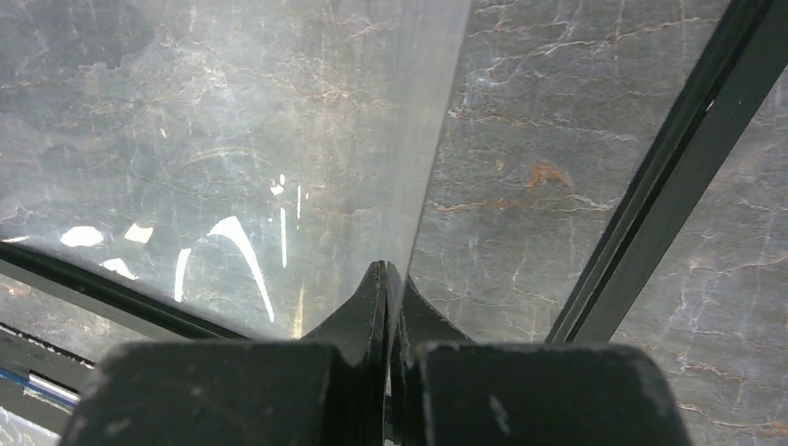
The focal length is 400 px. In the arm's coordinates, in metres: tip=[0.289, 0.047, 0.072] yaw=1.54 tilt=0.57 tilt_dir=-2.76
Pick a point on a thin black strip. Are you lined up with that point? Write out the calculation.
Thin black strip: at (740, 67)
Going straight down, the gripper lands at: (420, 211)
Offset right in the picture ≈ 0.123 m
Offset up in the picture ≈ 0.072 m
Picture right, in the arm's axes = (cos(yaw), sin(yaw)) = (cos(1.54), sin(1.54)) = (0.031, 1.000)
Picture up, in the arm's axes = (-sin(yaw), cos(yaw)) = (-1.000, 0.031)
Move = offset right × picture right + offset up × picture up = 0.123 × (0.031, 1.000) + 0.072 × (-1.000, 0.031) = (-0.068, 0.125) m
Goal = tip + move = (0.289, 0.047) + (-0.068, 0.125) = (0.221, 0.172) m
Length of the move = √((-0.068)² + 0.125²) = 0.142 m
Lined up (within 0.02 m)? 0.142 ≥ 0.02, so no
